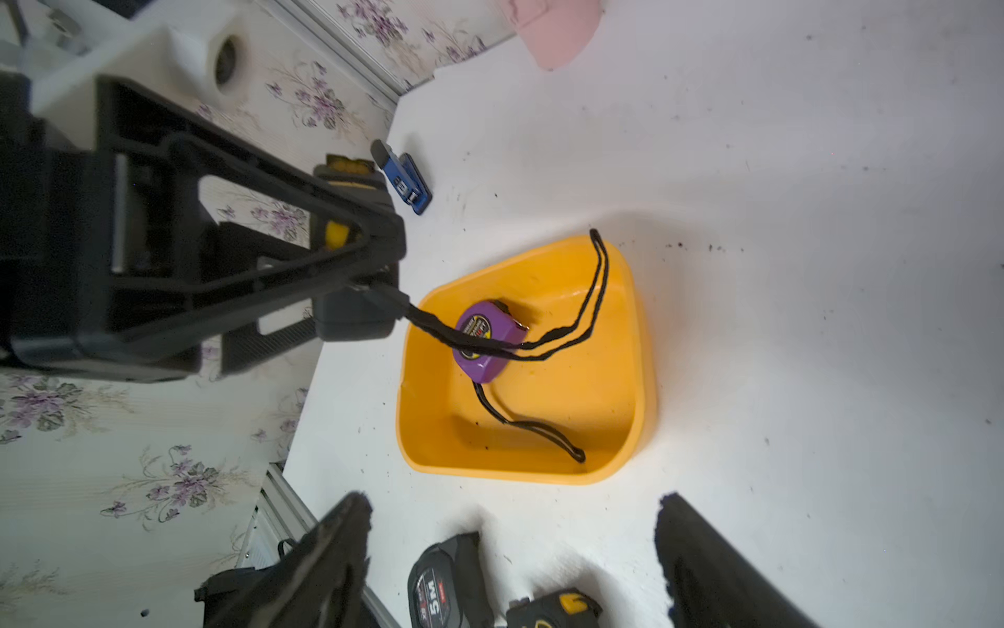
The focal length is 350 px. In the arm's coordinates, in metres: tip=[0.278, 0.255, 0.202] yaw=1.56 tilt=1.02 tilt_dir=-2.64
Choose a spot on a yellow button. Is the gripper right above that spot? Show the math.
Yellow button: pixel (573, 605)
Spot straight below the gripper: (688, 485)
Error right in the picture ≈ -0.074 m
Error up in the picture ≈ -0.069 m
Picture right, in the arm's axes = (cos(yaw), sin(yaw)) = (cos(1.56), sin(1.56)) = (0.011, 1.000)
Picture up, in the arm's axes = (-sin(yaw), cos(yaw)) = (-1.000, 0.011)
Move = error right × picture right + error up × picture up = -0.074 × (0.011, 1.000) + (-0.069) × (-1.000, 0.011) = (0.068, -0.075) m
Target = tip + move = (0.278, 0.255) + (0.068, -0.075) = (0.346, 0.180) m
Distance to move = √(0.068² + (-0.075)²) = 0.101 m
Lined up (within 0.02 m)? 0.101 ≥ 0.02, so no
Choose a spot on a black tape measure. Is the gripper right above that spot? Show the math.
Black tape measure: pixel (447, 598)
Spot straight below the gripper: (688, 485)
Error right in the picture ≈ -0.184 m
Error up in the picture ≈ -0.084 m
Picture right, in the arm's axes = (cos(yaw), sin(yaw)) = (cos(1.56), sin(1.56)) = (0.011, 1.000)
Picture up, in the arm's axes = (-sin(yaw), cos(yaw)) = (-1.000, 0.011)
Move = error right × picture right + error up × picture up = -0.184 × (0.011, 1.000) + (-0.084) × (-1.000, 0.011) = (0.082, -0.185) m
Target = tip + move = (0.278, 0.255) + (0.082, -0.185) = (0.360, 0.070) m
Distance to move = √(0.082² + (-0.185)²) = 0.202 m
Lined up (within 0.02 m)? 0.202 ≥ 0.02, so no
